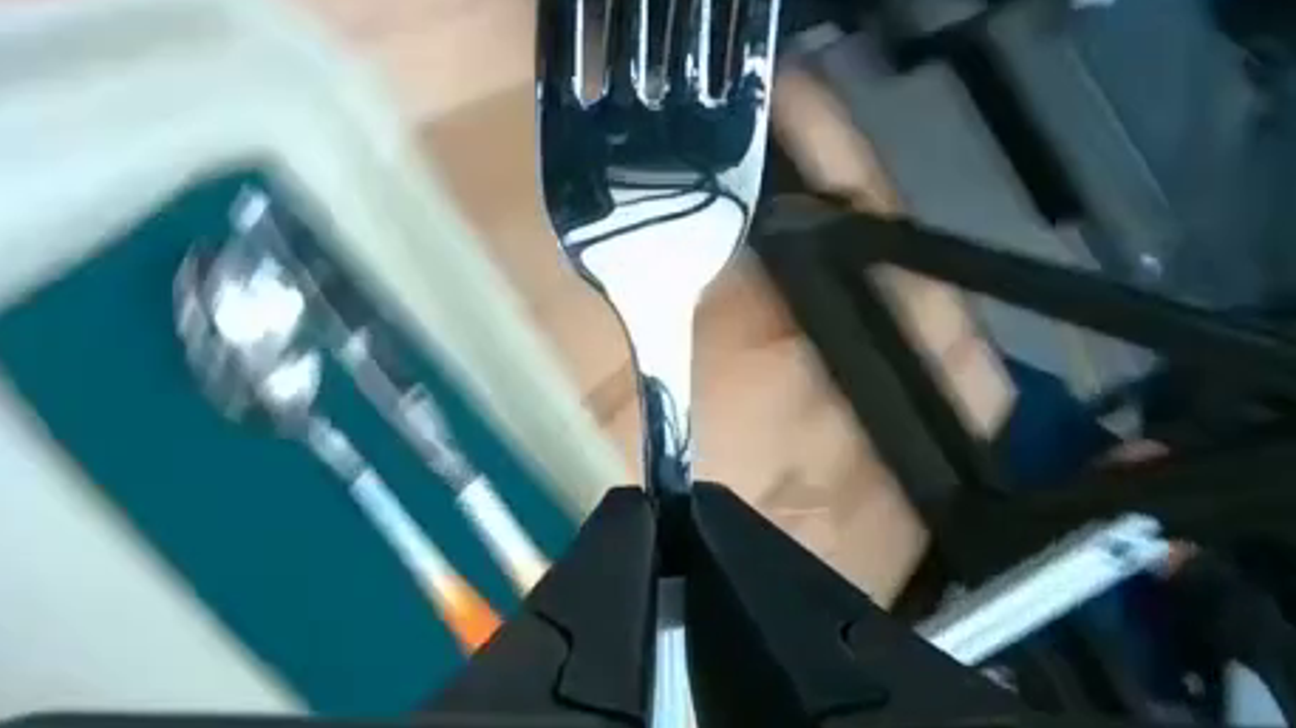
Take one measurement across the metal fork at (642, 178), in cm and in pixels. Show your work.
True size ≈ 2.7 cm
Edge pixels: (540, 167), (760, 191)
Size in pixels = sqrt((760 - 540)^2 + (191 - 167)^2) = 221 px
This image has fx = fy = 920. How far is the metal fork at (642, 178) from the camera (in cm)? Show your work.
Distance = focal length * true size / size in pixels = 920 * 2.7 / 221 = 11.2 cm
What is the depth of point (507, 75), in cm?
48.4
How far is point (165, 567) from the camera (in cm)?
29.1
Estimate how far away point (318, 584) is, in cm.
31.8
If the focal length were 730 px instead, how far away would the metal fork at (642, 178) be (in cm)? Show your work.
Distance = focal length * true size / size in pixels = 730 * 2.7 / 221 = 8.9 cm
